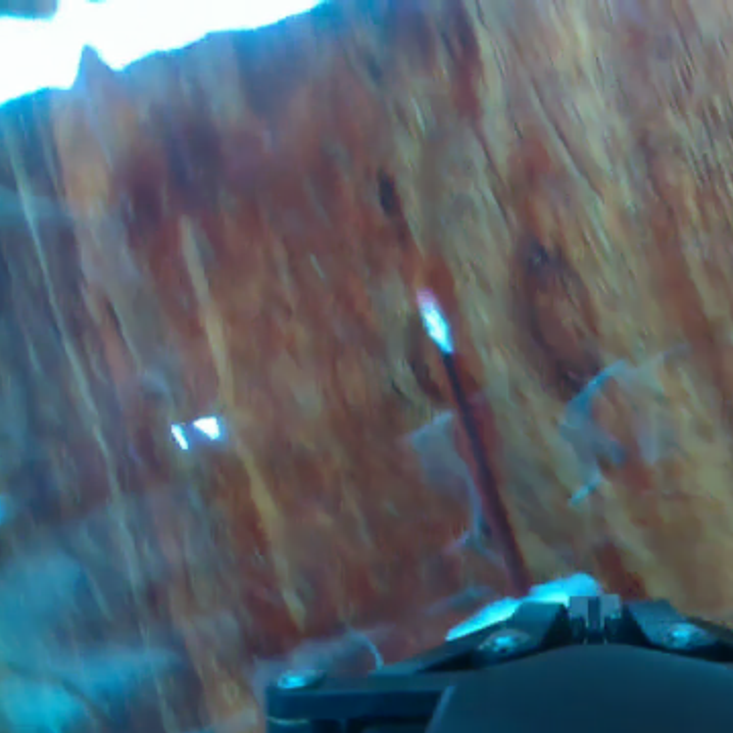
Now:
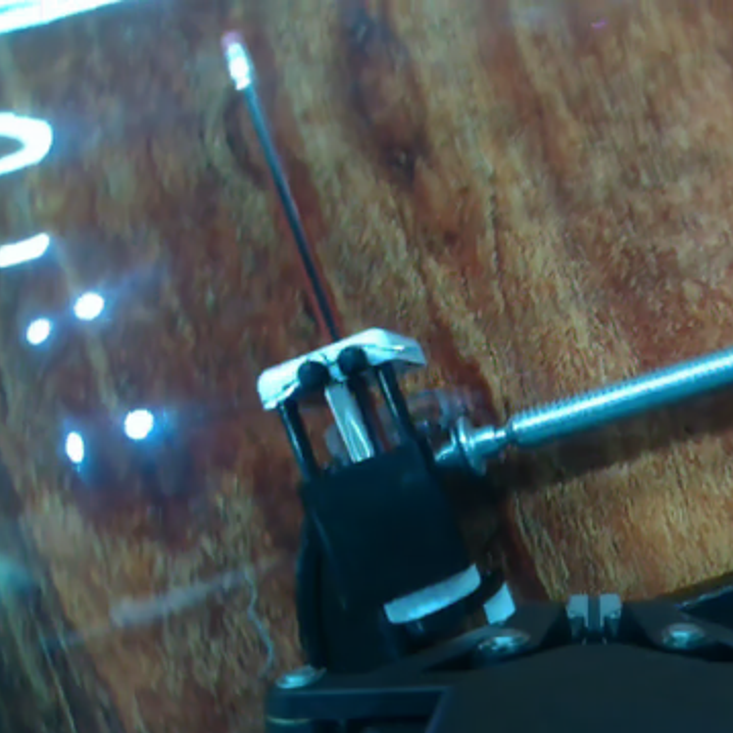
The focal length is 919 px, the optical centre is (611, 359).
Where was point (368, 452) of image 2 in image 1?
hidden
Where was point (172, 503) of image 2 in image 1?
hidden
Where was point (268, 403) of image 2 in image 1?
hidden
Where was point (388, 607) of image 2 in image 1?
out of view
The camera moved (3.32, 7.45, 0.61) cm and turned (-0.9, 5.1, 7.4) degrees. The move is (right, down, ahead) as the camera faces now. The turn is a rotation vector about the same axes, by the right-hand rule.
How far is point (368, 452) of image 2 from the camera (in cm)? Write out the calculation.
Match in image 1: hidden, so can't triangulate
Estimated depth ≈ 30.6 cm
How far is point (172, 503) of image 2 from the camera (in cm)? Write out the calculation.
Match in image 1: hidden, so can't triangulate
Estimated depth ≈ 37.9 cm
